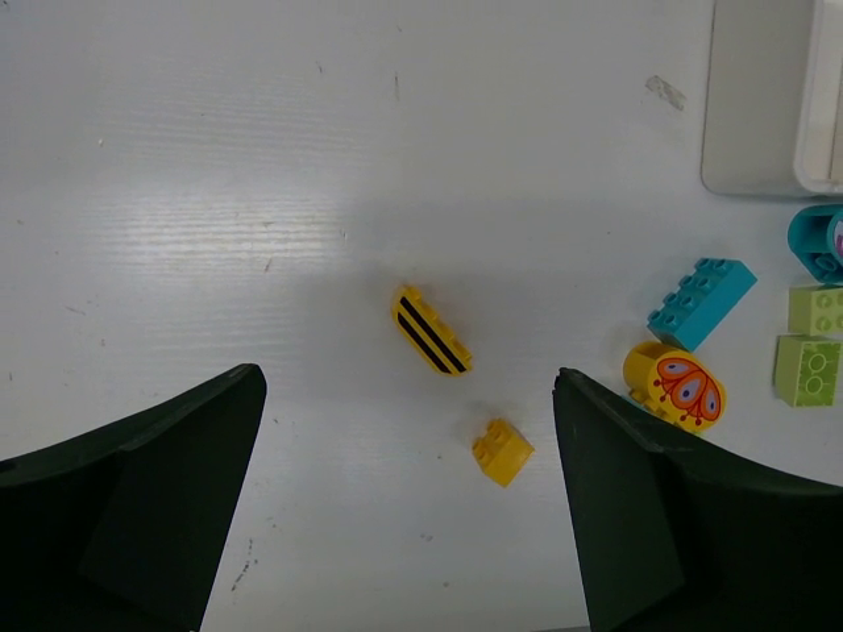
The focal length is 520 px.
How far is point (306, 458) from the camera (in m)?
0.337
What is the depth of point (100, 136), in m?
0.292
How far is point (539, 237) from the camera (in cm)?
33.4
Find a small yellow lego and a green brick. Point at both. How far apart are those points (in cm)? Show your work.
Small yellow lego: pixel (502, 450), depth ≈ 32.2 cm
Green brick: pixel (806, 361), depth ≈ 35.2 cm
Difference across the image ≈ 22.1 cm
Depth difference = 35.2 - 32.2 = 3.0 cm
Straight-line distance = sqrt(difference across the image^2 + depth difference^2) = sqrt(22.1^2 + 3.0^2) = 22.3 cm
